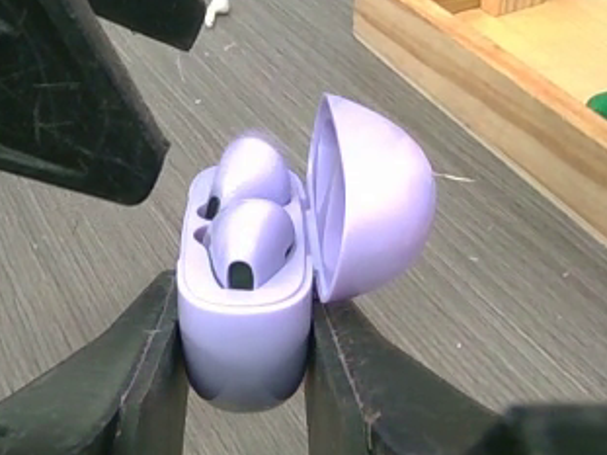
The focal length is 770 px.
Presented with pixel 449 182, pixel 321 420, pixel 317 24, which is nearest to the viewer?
pixel 321 420

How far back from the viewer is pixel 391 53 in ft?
1.598

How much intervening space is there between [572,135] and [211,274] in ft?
0.988

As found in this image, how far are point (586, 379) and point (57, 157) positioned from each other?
0.264 metres

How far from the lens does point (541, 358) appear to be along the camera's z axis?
331mm

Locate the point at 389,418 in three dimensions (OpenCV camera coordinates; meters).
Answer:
(0.009, 0.019, 0.080)

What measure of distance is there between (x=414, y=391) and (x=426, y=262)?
285 mm

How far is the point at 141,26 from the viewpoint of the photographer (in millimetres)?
195

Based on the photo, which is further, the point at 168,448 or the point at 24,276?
the point at 24,276

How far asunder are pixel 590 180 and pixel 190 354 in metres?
0.303

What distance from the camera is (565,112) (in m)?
0.375

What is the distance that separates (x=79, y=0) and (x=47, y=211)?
29.2 cm

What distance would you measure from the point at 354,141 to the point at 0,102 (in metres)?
0.056

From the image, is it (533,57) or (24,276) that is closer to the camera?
(24,276)

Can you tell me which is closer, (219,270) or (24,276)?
(219,270)

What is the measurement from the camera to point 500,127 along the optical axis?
41.8 cm

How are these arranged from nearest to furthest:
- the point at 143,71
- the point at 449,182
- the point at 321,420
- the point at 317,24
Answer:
1. the point at 321,420
2. the point at 449,182
3. the point at 143,71
4. the point at 317,24

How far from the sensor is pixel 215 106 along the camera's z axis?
0.460 metres

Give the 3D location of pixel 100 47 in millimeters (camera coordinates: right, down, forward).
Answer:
(-32, -28, 118)

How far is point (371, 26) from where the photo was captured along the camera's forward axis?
0.496 metres

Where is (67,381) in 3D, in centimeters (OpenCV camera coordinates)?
(-2.8, 1.8, 9.0)

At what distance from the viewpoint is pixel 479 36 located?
424mm

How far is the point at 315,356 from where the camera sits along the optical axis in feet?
0.360
